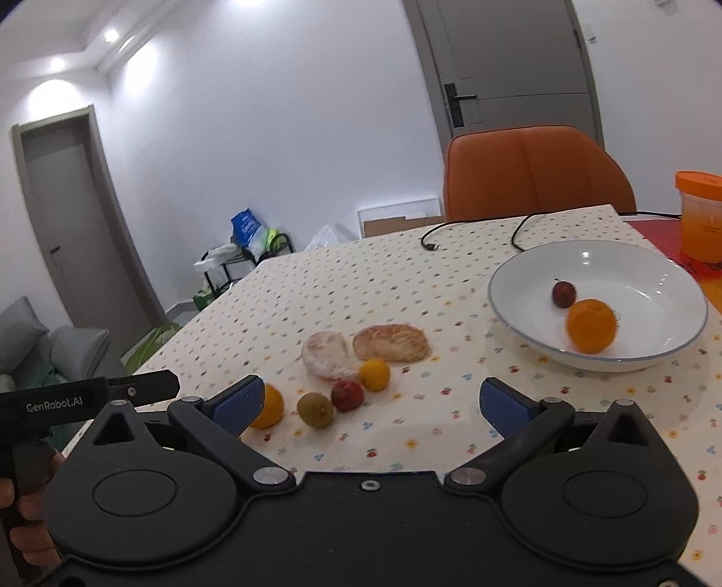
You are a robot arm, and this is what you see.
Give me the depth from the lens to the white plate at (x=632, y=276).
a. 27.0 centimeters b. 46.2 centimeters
a.
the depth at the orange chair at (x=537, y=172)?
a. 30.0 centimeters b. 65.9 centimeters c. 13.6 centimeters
b.
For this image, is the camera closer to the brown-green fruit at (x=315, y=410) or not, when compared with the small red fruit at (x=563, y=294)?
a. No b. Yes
b.
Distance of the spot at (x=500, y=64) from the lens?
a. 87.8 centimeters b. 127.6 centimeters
b.
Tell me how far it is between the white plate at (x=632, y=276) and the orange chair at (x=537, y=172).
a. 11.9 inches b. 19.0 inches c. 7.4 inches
b.
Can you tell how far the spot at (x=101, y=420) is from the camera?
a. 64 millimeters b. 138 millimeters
a.
